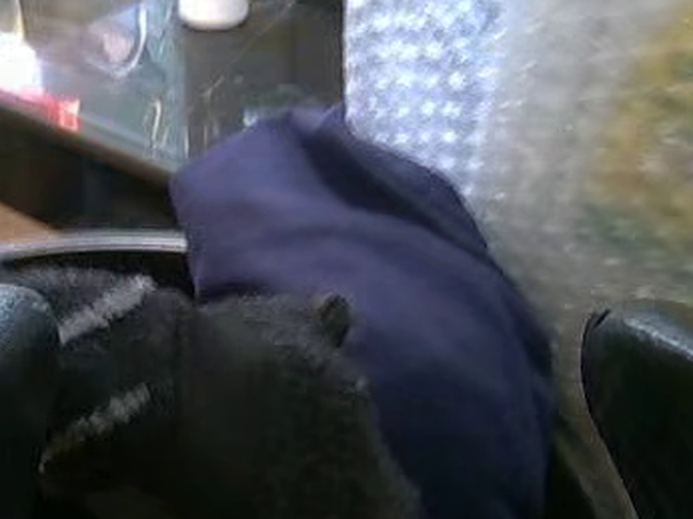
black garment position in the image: [201, 455]
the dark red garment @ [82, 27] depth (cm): not in view
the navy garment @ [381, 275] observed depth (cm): 21.0
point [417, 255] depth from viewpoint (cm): 21.5
